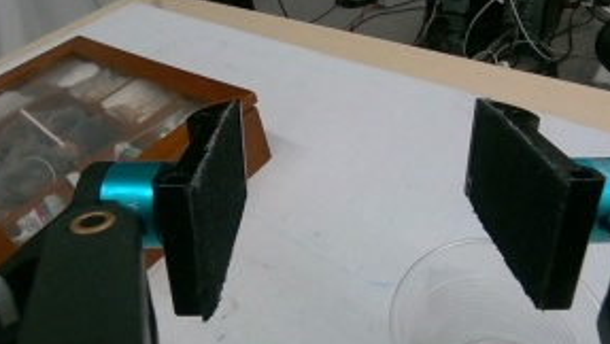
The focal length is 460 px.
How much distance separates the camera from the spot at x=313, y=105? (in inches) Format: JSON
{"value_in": 16.6}
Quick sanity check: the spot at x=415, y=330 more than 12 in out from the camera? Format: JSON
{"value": false}
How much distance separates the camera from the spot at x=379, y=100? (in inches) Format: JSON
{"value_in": 16.0}
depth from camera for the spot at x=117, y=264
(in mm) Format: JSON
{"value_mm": 64}
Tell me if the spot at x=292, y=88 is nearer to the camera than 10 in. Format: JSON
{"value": false}
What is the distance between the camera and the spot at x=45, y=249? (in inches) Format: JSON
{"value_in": 2.6}
